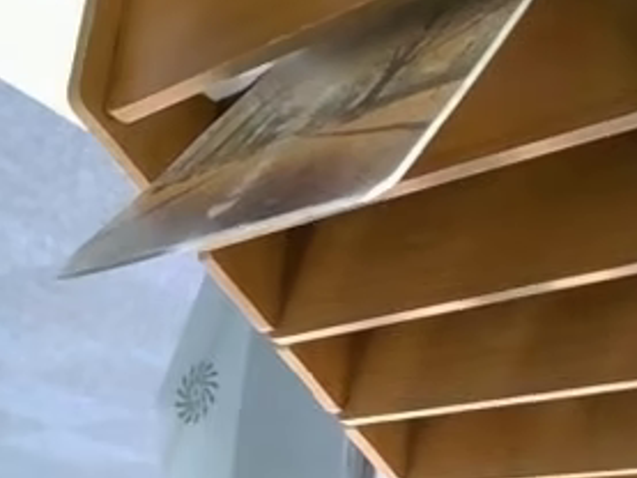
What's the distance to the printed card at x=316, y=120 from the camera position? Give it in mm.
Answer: 130 millimetres
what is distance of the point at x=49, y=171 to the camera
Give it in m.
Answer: 2.166 metres
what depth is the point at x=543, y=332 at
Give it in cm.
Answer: 18.4 centimetres
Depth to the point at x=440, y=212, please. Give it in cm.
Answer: 18.2 centimetres
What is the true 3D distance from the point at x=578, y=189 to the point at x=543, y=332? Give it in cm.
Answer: 3.3 centimetres
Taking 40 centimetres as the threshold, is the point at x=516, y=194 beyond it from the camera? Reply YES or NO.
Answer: NO
